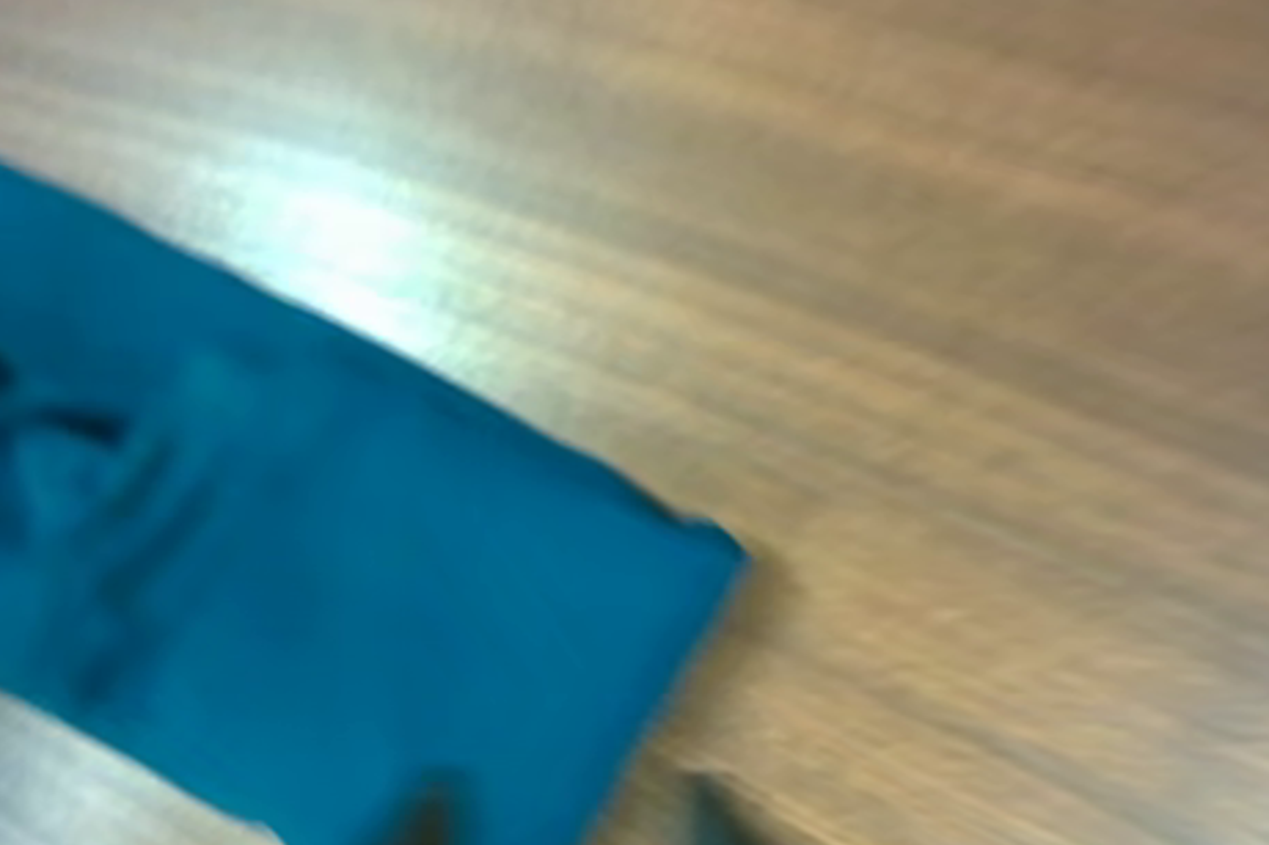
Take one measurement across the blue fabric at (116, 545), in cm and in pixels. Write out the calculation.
True span ≈ 16.7 cm
Opposite edges: (40, 707), (240, 281)
Span in the image = √((240 - 40)² + (707 - 281)²) = 471 px
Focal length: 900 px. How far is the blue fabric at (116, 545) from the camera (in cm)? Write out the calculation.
Depth = focal length × true span / span in the image = 900 × 16.7 / 471 = 31.9 cm
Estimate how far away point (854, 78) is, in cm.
27.9
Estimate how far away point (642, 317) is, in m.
0.288
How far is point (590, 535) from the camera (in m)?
0.275
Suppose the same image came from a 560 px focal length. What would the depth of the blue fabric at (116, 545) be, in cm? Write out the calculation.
Depth = focal length × true span / span in the image = 560 × 16.7 / 471 = 19.9 cm
